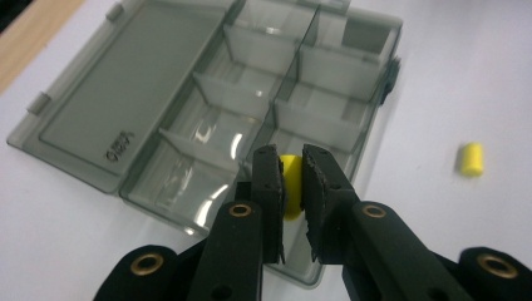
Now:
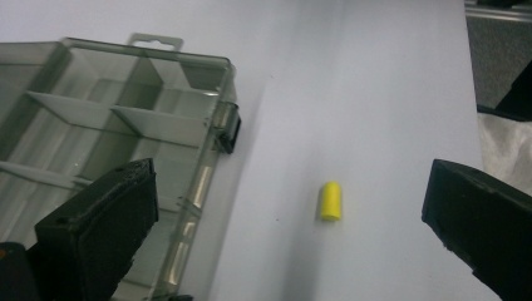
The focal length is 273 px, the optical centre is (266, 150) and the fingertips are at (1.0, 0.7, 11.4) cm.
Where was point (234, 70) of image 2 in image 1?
[401, 31]
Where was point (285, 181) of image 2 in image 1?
[427, 136]
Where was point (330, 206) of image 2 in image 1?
[475, 161]
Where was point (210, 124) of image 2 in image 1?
[384, 72]
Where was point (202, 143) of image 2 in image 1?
[378, 87]
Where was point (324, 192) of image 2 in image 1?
[468, 150]
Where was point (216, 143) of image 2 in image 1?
[382, 90]
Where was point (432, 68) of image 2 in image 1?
out of view
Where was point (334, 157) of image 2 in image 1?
[474, 122]
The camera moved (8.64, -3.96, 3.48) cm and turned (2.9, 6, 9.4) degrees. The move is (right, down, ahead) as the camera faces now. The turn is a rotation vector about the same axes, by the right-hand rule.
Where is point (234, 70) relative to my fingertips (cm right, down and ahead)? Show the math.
Same point in image 1: (401, 31)
Lens distortion: small
Corrected for the turn = (401, 31) rotated by (-2.9, -6, -9.4) degrees = (346, 35)
Shift in x = 346 - 234 = 112 px
Pixels from centre = 346 - 266 = 80 px
Depth = (focal length · move right - pixels from centre · move ahead) / shift = (273 · 8.64 - 80 · 3.48) / 112 = (2358.72 - 278.4) / 112 = 2080.32 / 112 = 18.6 cm
Right of the camera = (x - centre x) · depth / focal length = (234 - 266) · 18.6 / 273 = -2.2 cm
Down from the camera = (y - centre y) · depth / focal length = (70 - 150) · 18.6 / 273 = -5.5 cm
Offset = (right, down, depth) - fingertips = (-2.2, -5.5, 18.6) - (1.0, 0.7, 11.4) = (-3.2, -6.2, 7.2) cm
If I closed now, would that point be between the fingertips? no
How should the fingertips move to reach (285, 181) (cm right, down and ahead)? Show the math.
Same point in image 1: (427, 136)
Lens distortion: small
Corrected for the turn = (427, 136) rotated by (-2.9, -6, -9.4) degrees = (387, 128)
Shift in x = 387 - 285 = 102 px
Pixels from centre = 387 - 266 = 121 px
Depth = (focal length · move right - pixels from centre · move ahead) / shift = (273 · 8.64 - 121 · 3.48) / 102 = (2358.72 - 421.08) / 102 = 1937.64 / 102 = 19.0 cm
Right of the camera = (x - centre x) · depth / focal length = (285 - 266) · 19.0 / 273 = 1.3 cm
Down from the camera = (y - centre y) · depth / focal length = (181 - 150) · 19.0 / 273 = 2.2 cm
Offset = (right, down, depth) - fingertips = (1.3, 2.2, 19.0) - (1.0, 0.7, 11.4) = (0.3, 1.5, 7.6) cm
If I closed now, would that point be between the fingertips? no
